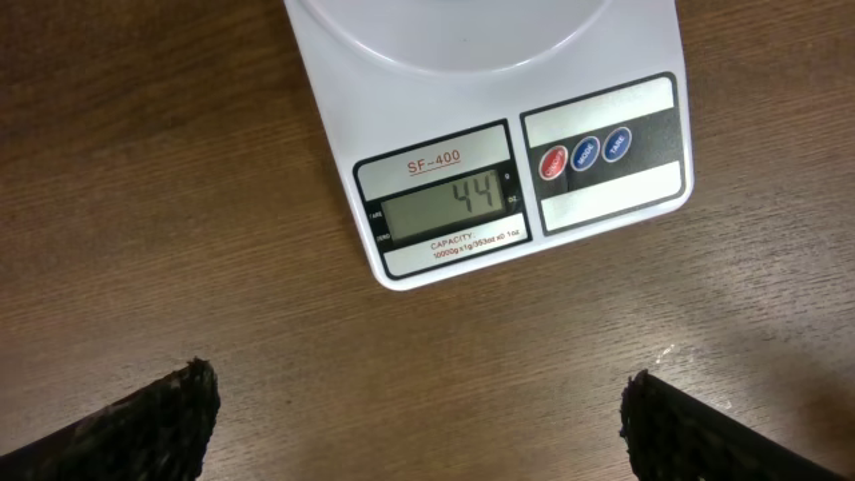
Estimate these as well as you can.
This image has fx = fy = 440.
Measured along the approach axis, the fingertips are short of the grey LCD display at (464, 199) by 109 millimeters.
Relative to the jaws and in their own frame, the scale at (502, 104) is 32 millimeters to the right, 44 millimeters up and 117 millimeters forward.
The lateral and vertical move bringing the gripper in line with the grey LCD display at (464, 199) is 16 millimeters to the right and 5 millimeters up.
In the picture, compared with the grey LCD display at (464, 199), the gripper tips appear lower.
